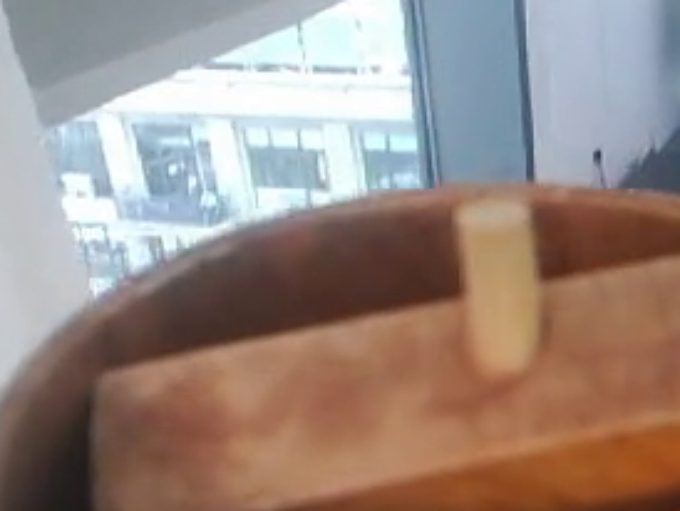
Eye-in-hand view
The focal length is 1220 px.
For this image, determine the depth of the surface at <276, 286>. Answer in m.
0.11 m
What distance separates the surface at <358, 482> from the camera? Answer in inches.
3 in
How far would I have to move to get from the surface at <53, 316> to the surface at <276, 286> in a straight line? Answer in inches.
22 in
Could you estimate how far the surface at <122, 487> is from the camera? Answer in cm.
9 cm
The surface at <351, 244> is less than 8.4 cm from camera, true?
no
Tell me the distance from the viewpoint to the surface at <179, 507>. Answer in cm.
8 cm
